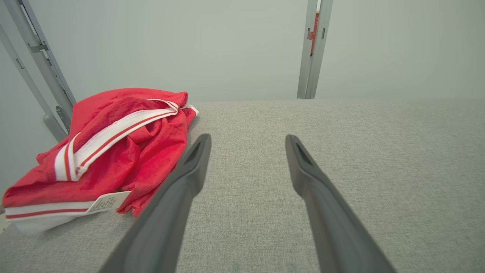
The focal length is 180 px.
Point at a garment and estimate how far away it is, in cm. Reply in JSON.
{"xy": [116, 156], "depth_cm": 23.5}
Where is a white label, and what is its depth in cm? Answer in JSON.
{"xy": [108, 202], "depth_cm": 17.5}
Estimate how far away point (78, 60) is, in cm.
71.8
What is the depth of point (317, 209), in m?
0.068
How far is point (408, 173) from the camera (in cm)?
23.3
